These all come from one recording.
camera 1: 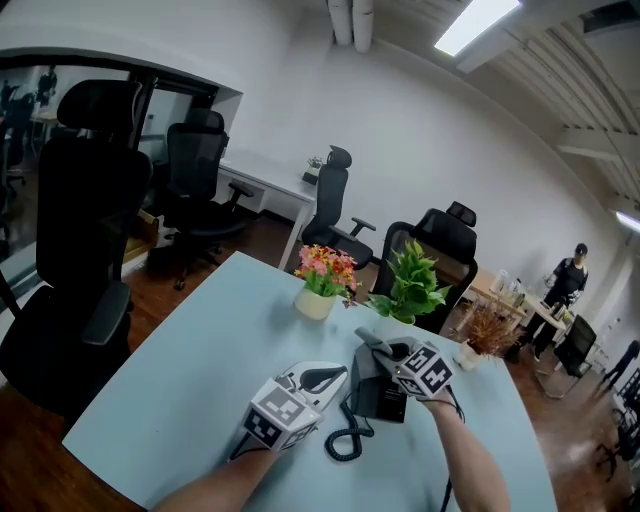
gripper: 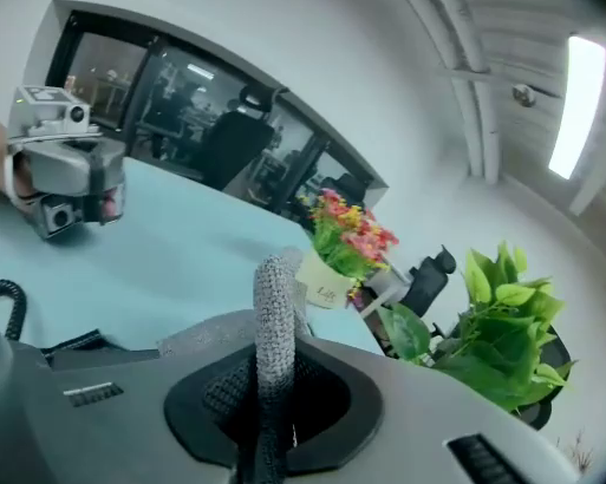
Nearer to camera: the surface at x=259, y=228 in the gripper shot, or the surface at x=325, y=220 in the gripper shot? surface at x=325, y=220 in the gripper shot
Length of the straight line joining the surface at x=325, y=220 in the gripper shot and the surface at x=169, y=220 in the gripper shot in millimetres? 291
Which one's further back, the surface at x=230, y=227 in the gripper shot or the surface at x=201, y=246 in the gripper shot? surface at x=230, y=227 in the gripper shot
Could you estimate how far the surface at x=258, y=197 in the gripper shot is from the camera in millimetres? 2016
